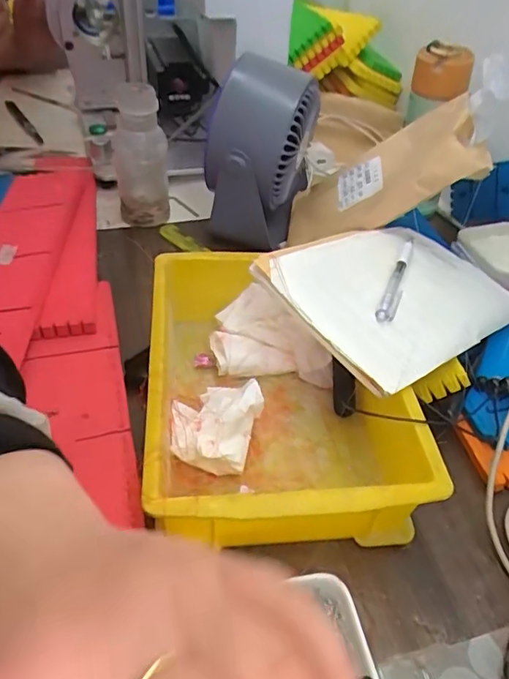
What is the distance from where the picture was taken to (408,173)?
18.85 inches

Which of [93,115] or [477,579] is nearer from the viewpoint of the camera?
[477,579]

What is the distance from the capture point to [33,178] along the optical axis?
62.4cm

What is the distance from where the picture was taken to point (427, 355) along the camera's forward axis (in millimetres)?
380

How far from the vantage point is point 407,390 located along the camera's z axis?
13.97 inches

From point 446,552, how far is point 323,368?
0.162 metres

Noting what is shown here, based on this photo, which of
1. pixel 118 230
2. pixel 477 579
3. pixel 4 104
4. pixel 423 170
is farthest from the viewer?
pixel 4 104

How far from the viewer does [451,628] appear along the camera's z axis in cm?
31.4

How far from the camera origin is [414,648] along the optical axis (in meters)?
0.306

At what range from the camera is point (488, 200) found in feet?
1.923

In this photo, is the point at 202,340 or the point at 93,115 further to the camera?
the point at 93,115

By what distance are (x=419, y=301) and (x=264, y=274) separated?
0.127 m

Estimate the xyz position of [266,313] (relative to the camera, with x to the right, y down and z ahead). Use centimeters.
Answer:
(1.1, -2.3, 45.5)

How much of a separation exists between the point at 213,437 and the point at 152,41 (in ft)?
1.881

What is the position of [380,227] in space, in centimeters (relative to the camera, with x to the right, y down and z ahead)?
(12.1, -10.7, 50.0)

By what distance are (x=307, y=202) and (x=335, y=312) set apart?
0.259 metres

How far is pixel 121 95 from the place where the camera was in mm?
511

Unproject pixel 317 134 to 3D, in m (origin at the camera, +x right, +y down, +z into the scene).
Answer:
(0.085, -0.276, 0.705)

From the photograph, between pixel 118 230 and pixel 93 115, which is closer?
pixel 118 230

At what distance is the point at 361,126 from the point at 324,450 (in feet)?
1.801

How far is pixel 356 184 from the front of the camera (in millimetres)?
551

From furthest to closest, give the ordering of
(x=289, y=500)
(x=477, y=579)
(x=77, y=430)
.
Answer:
(x=77, y=430)
(x=477, y=579)
(x=289, y=500)

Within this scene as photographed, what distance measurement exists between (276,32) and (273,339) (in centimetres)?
45.8
